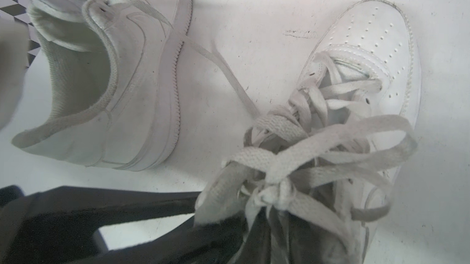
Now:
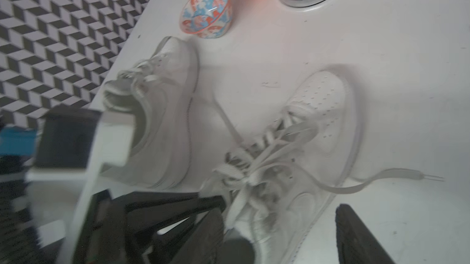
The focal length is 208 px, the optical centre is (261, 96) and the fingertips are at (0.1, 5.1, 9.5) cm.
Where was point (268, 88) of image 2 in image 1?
[295, 38]
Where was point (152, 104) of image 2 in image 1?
[119, 42]
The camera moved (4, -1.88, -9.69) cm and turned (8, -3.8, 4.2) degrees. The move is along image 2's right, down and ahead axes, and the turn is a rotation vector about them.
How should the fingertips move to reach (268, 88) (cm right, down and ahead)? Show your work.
In image 1: (295, 38)
Lens distortion: small
Without the rotation = (295, 38) rotated by (-8, 3.8, -4.2) degrees = (305, 65)
Parallax in x = 305 − 268 = 37 px
Pixels from centre = 305 − 261 = 44 px
Depth = (focal length × move right − pixels from centre × move ahead) ÷ parallax = (208 × 4 − 44 × (-9.69)) ÷ 37 = (832 − (-426.36)) ÷ 37 = 1258.36 ÷ 37 = 34.0 cm
Right of the camera = (x − centre x) × depth ÷ focal length = (268 − 261) × 34.0 ÷ 208 = 1.1 cm
Down from the camera = (y − centre y) × depth ÷ focal length = (88 − 96) × 34.0 ÷ 208 = -1.3 cm
From the fingertips = (right, down, depth) − fingertips = (1.1, -1.3, 34.0) − (0.1, 5.1, 9.5) = (1.0, -6.4, 24.5) cm
Between the fingers? no
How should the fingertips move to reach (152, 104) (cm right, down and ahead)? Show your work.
In image 1: (119, 42)
Lens distortion: small, but non-square pixels can throw off triangulation
Estimated depth ≈ 30.2 cm
Right of the camera ≈ -16.0 cm
Down from the camera ≈ 1.1 cm
From the fingertips = (right, down, depth) − fingertips = (-16.0, 1.1, 30.2) − (0.1, 5.1, 9.5) = (-16.1, -4.0, 20.7) cm
Between the fingers? no
